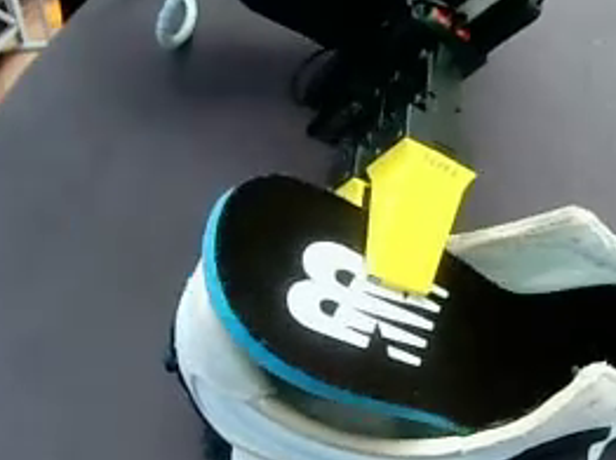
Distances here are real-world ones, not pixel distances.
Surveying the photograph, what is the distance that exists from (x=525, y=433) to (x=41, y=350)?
23.6cm

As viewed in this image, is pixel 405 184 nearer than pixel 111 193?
Yes

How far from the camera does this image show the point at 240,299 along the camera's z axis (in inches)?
4.55

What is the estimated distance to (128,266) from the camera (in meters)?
0.261

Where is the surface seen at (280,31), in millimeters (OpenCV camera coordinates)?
(-31, -164, 392)

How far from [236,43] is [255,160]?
0.452 ft

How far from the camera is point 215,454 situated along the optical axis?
7.98 inches

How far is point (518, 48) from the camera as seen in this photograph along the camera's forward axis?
15.46 inches

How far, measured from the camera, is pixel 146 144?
1.036 ft

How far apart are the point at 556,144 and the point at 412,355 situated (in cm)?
26.2

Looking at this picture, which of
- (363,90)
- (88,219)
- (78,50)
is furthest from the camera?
(78,50)

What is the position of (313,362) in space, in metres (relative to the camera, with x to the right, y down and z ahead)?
(0.001, 0.031, 0.113)

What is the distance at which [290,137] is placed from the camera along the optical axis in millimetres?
316

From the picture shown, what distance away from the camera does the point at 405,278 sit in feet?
0.435

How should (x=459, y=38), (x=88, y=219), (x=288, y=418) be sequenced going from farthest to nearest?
(x=88, y=219) → (x=459, y=38) → (x=288, y=418)

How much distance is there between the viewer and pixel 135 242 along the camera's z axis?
270mm

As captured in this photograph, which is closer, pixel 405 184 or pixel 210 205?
pixel 405 184

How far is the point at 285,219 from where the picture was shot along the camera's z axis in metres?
0.131

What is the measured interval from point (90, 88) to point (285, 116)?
168 mm

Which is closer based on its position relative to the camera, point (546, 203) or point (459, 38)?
point (459, 38)

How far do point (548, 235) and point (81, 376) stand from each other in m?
0.221

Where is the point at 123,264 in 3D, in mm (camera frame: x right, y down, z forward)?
(-104, 15, 262)

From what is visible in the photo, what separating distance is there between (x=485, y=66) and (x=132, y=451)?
361 millimetres
